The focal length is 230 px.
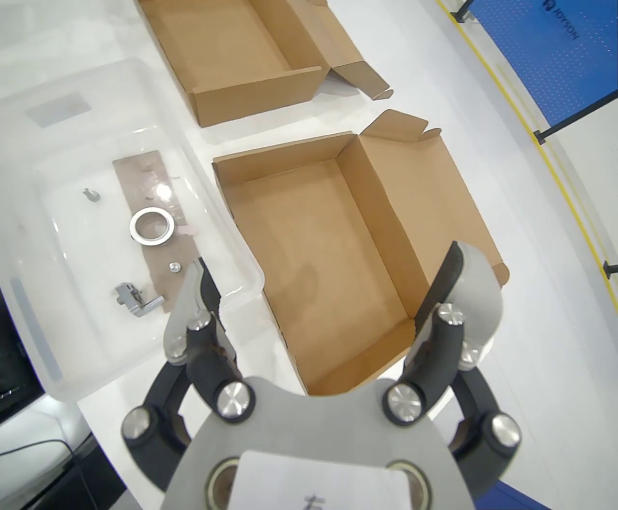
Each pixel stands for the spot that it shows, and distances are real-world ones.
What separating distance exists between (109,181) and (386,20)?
8.001 ft

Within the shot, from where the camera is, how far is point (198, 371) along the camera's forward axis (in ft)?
0.222

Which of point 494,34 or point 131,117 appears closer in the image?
point 131,117

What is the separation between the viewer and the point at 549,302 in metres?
1.690

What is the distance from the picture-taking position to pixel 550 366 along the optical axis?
5.077 feet

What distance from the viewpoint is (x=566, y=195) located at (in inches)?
84.02

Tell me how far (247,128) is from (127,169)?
18.4 cm

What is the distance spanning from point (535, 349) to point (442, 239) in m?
1.848

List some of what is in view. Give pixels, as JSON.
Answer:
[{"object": "ring", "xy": [151, 226]}]

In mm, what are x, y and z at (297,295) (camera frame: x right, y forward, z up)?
(-28, 330, -73)

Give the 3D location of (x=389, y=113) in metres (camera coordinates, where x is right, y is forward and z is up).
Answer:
(0.109, 0.349, 0.200)

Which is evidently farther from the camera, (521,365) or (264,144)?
(521,365)

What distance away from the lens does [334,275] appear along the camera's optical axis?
358mm

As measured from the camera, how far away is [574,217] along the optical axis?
2.126 meters

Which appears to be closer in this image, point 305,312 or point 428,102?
point 305,312

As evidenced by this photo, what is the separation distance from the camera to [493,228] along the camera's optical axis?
165.3 centimetres

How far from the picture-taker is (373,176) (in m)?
0.354

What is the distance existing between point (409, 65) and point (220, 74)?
197.5 cm
